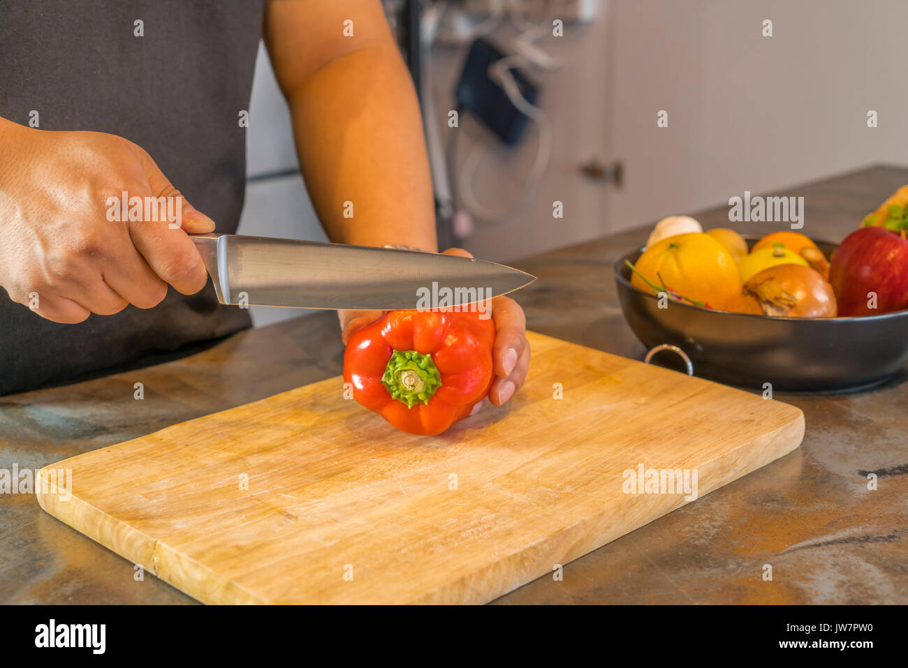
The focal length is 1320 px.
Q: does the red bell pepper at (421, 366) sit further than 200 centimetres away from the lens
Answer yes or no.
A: no
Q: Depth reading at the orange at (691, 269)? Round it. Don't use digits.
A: ninety-one centimetres
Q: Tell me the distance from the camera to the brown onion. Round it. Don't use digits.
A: eighty-seven centimetres
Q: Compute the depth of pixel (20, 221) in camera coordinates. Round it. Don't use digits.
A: seventy-seven centimetres
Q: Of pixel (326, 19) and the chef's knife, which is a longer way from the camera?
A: pixel (326, 19)
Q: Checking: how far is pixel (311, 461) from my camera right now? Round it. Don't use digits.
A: eighty centimetres
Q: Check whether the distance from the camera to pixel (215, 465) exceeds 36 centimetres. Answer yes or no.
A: yes
